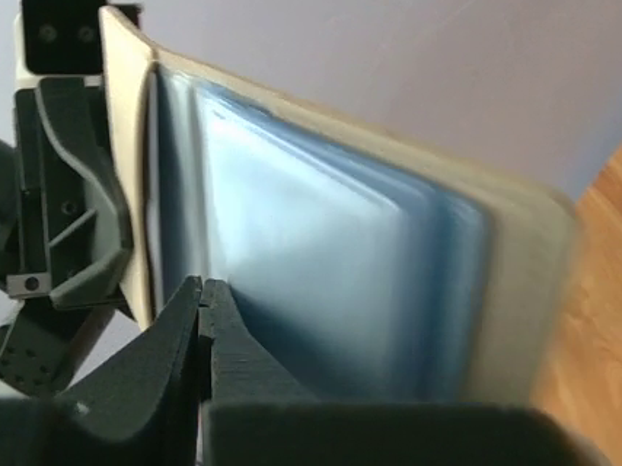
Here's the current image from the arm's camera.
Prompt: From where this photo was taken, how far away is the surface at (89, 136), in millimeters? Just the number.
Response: 244

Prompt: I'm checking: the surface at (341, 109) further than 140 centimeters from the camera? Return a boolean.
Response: False

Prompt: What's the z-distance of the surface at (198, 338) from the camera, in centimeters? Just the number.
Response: 10

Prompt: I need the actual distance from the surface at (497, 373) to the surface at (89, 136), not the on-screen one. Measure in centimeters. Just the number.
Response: 20

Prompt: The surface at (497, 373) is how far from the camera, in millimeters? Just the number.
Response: 98

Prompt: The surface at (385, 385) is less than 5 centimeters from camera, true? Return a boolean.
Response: False

